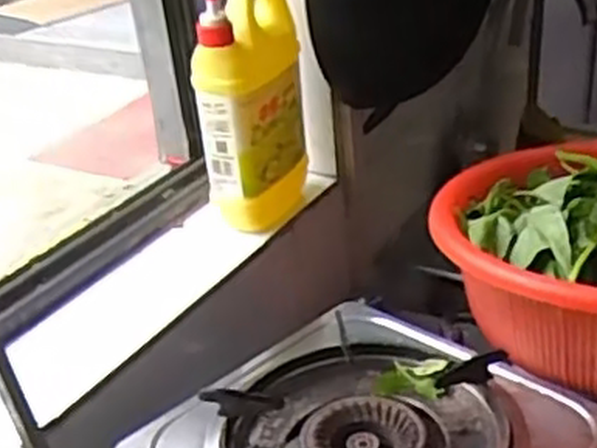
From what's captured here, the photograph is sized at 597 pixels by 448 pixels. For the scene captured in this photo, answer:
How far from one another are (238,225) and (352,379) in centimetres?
24.7

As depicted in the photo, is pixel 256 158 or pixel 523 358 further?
pixel 256 158

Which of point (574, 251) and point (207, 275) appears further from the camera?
point (207, 275)

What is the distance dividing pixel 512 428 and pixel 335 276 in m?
0.424

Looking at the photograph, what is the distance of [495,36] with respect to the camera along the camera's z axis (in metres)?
1.188

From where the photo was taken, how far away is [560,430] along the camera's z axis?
660 millimetres

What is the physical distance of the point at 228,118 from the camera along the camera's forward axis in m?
0.853

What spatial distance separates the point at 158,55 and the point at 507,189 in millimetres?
449

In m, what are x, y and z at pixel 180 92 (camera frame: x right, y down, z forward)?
(-0.138, -0.153, 1.080)

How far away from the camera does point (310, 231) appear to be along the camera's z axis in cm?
98.8

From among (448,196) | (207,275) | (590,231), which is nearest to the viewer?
(590,231)

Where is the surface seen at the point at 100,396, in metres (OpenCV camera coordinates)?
(-0.164, 0.143, 0.719)

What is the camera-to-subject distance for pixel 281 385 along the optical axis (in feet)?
2.453

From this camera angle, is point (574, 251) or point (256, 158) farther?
point (256, 158)

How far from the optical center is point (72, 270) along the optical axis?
2.899ft

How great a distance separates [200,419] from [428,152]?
0.676m

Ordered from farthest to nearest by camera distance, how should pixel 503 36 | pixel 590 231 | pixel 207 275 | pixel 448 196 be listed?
1. pixel 503 36
2. pixel 207 275
3. pixel 448 196
4. pixel 590 231

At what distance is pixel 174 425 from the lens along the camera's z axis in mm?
704

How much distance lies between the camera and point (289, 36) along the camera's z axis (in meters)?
0.904

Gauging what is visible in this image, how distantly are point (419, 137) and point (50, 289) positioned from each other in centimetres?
58.7

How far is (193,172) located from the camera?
1060 millimetres

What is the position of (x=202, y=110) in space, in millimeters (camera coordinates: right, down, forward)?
(-92, -106, 875)

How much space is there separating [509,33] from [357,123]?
1.003 ft
